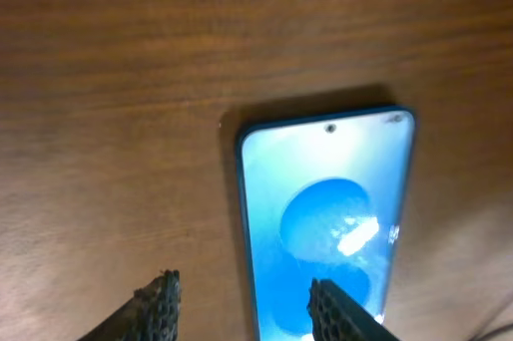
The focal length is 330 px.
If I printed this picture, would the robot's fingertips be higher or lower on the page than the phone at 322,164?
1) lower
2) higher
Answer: 1
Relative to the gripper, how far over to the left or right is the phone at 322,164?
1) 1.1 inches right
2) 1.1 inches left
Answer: 1
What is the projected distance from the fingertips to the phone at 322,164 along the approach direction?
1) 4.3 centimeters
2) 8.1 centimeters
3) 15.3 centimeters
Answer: 1
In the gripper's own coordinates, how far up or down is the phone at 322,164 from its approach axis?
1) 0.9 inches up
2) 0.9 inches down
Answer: 1
